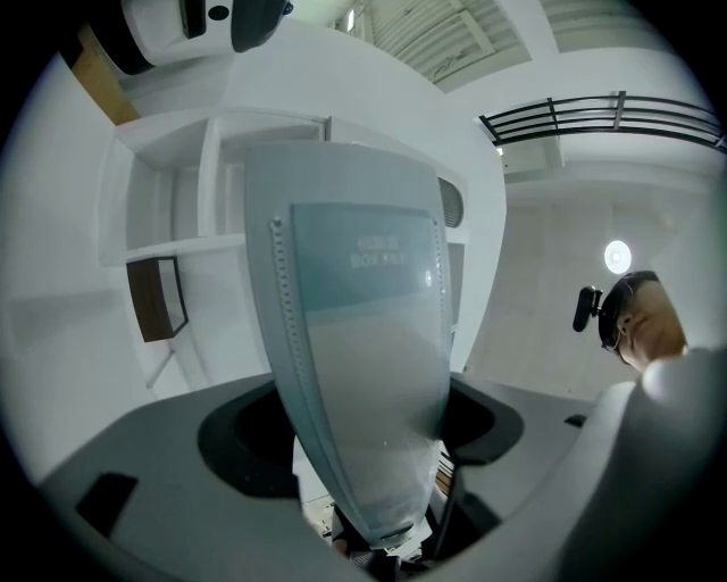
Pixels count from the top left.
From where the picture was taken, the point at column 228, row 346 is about 0.463 m away.
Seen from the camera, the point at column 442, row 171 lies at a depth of 0.527 m.
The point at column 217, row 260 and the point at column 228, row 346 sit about 0.277 m from each other.
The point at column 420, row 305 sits 0.075 m from the camera.
